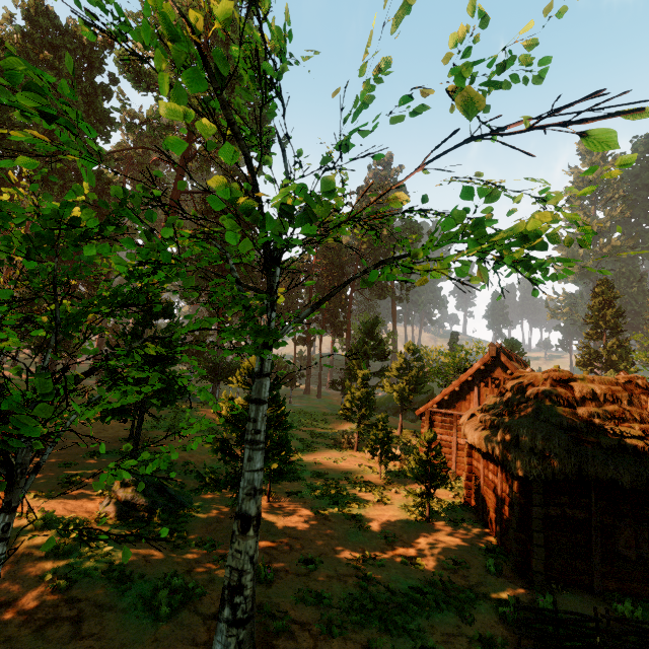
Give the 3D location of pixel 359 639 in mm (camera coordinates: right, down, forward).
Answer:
(765, 6887, 7098)

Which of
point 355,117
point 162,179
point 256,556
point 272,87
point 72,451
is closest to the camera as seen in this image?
point 355,117

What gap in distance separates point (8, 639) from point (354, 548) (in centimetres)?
885

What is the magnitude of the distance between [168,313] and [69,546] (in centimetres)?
1145

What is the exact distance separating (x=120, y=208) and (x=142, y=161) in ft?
190

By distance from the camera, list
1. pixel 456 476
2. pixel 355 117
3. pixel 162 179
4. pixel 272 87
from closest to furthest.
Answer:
1. pixel 355 117
2. pixel 272 87
3. pixel 456 476
4. pixel 162 179

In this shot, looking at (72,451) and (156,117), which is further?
(156,117)

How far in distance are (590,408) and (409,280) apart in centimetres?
931

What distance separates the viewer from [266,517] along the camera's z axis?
12.6 meters

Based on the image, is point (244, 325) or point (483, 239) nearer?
point (244, 325)

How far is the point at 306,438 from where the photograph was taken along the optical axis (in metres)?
26.3

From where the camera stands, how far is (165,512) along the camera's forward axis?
11.7 meters

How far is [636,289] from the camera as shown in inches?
2734

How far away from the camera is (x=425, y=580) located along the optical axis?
388 inches

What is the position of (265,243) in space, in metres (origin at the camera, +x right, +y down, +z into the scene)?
(-1.12, -1.52, 6.11)

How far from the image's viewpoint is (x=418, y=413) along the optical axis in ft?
70.4

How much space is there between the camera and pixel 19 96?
4336mm

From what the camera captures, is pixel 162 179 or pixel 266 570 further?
pixel 162 179

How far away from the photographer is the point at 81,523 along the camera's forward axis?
29.7 feet

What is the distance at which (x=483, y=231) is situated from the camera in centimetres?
683

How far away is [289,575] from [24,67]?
12.1 metres

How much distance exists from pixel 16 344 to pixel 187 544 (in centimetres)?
995

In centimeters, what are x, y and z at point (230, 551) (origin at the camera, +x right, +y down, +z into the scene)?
(-182, 440, 630)
